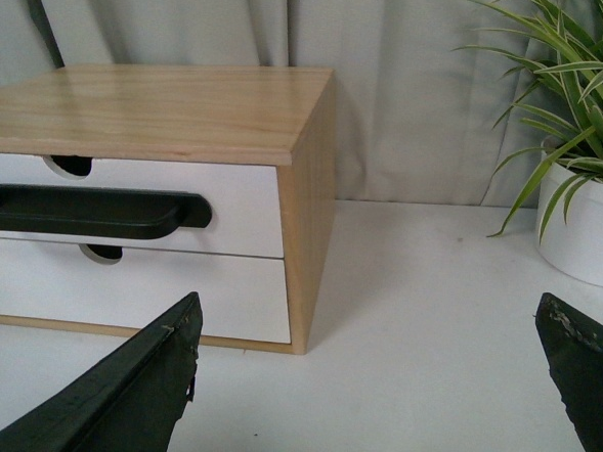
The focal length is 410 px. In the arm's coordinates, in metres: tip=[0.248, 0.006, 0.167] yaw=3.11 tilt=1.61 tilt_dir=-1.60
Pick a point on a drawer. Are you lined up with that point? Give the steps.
Drawer: pixel (241, 197)
Where the gripper would land if it went straight down: below the image
Offset right in the image ~ -0.072 m
Offset up in the image ~ 0.185 m
Image right, in the arm's axes = (cos(yaw), sin(yaw)) = (cos(3.11), sin(3.11)) = (-1.000, 0.032)
Image up, in the arm's axes = (-sin(yaw), cos(yaw)) = (-0.032, -1.000)
Move = offset right * image right + offset up * image up = -0.072 * (-1.000, 0.032) + 0.185 * (-0.032, -1.000) = (0.066, -0.187) m
Goal = tip + move = (0.248, 0.006) + (0.066, -0.187) = (0.314, -0.181) m
Length of the move = sqrt(0.066**2 + (-0.187)**2) = 0.198 m
Lined up (within 0.02 m)? 0.198 >= 0.02, so no
